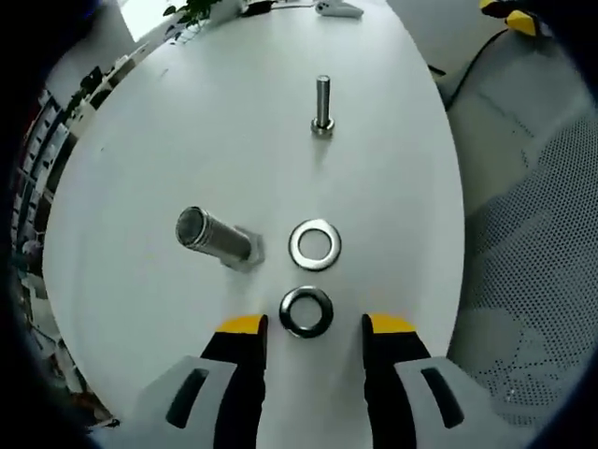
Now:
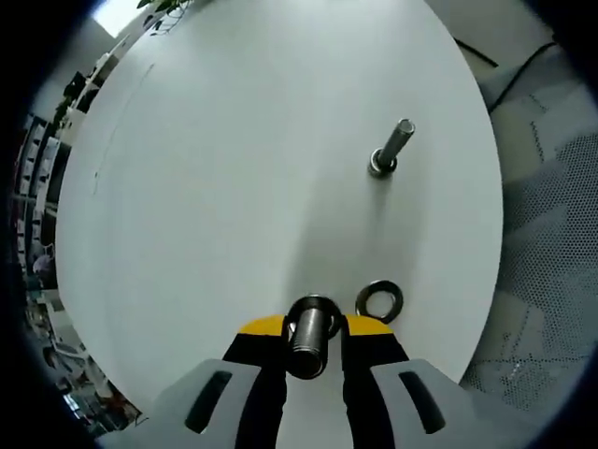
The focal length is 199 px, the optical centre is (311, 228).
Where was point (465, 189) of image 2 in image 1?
[412, 154]
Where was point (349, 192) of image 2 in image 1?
[294, 150]
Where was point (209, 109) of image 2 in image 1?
[202, 101]
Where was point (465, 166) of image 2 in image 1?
[412, 137]
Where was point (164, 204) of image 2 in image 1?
[151, 167]
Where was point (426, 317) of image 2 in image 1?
[376, 274]
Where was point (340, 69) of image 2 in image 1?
[307, 74]
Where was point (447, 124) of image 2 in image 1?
[395, 108]
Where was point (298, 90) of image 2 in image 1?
[270, 87]
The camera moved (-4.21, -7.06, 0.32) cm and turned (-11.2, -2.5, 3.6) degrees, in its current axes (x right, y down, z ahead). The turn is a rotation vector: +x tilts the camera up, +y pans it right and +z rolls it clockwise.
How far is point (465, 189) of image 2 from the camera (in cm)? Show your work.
Match in image 1: (412, 154)
Lens distortion: too large to triangulate
Estimated depth ≈ 13.6 cm
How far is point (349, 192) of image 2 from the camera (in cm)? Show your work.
Match in image 1: (294, 150)
Lens distortion: small
With the camera's turn undone = (294, 150) rotated by (11.2, 2.5, -3.6) degrees = (295, 102)
Parallax in y = 102 - 192 = -90 px
Pixels from centre = 102 - 228 = -126 px
Depth = (focal length · move down - pixels from centre · move ahead) / parallax = (199 · (-7.06) - (-126) · 0.32) / (-90) = (-1404.94 - (-40.32)) / (-90) = -1364.62 / (-90) = 15.2 cm
